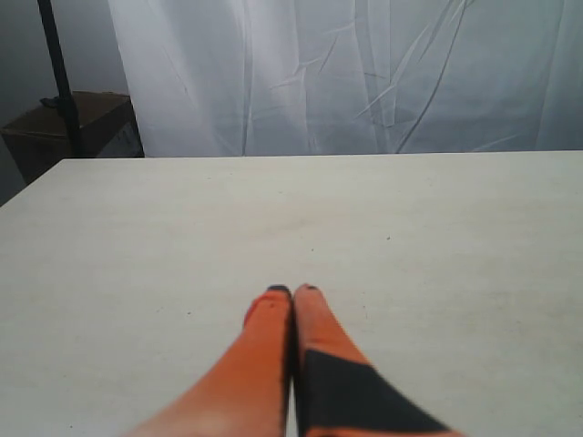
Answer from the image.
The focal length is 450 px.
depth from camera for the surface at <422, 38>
roughly 29.3 in
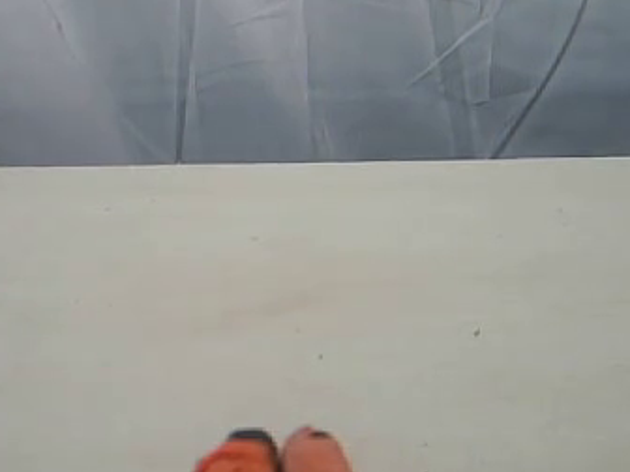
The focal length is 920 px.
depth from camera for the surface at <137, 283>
roughly 21.3 in
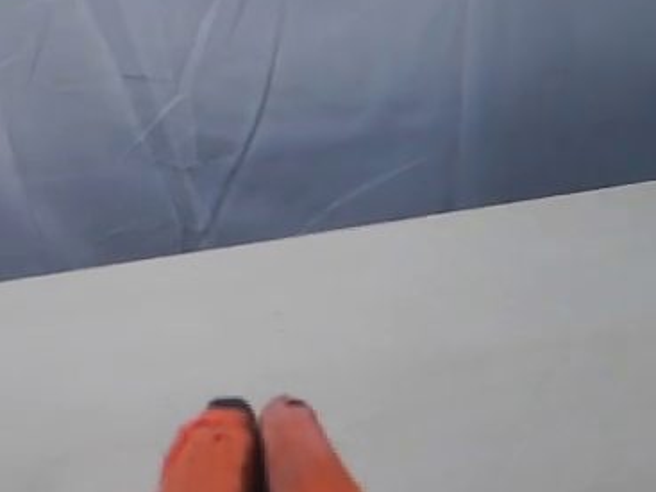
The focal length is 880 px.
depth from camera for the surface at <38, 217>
roughly 30.1 in
